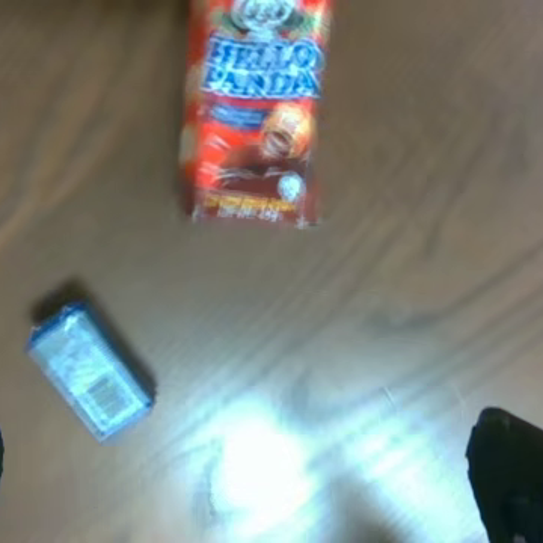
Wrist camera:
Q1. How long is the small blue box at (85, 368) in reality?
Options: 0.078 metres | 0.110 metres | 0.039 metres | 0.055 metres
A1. 0.078 metres

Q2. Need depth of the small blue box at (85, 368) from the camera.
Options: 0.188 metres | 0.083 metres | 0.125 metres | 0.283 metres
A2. 0.283 metres

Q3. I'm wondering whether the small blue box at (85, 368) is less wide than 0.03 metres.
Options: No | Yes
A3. No

